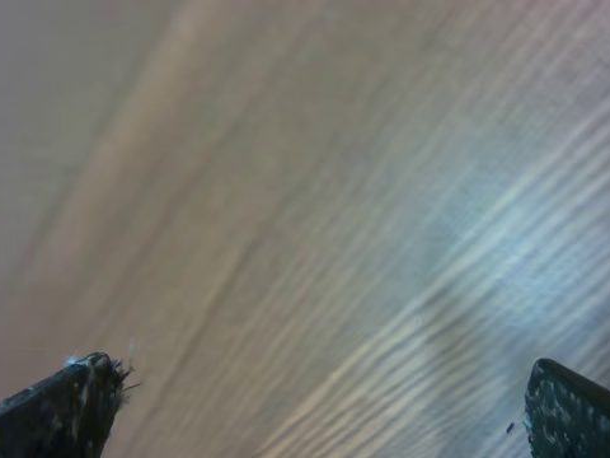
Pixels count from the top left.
Prompt: Pixel (543, 50) closer than 300 millimeters to the lens? Yes or no?
Response: yes

Prompt: Guess how far pixel (134, 117) is from the lens.
Response: The camera is separated from pixel (134, 117) by 443 millimeters.

Prompt: Answer this for the image: pixel (9, 277) closer to the camera than pixel (103, 365)? Yes or no?
Response: no

Prompt: How long would a straight line from pixel (543, 50) to pixel (9, 277) be?
Response: A straight line from pixel (543, 50) to pixel (9, 277) would be 619 millimeters long.

Prompt: Is the distance from the camera to pixel (583, 152) greater than the distance to pixel (355, 248)? Yes or no?
Response: no

Prompt: From the camera, how far is pixel (9, 29)?
Response: Pixel (9, 29) has a depth from the camera of 368 millimeters.

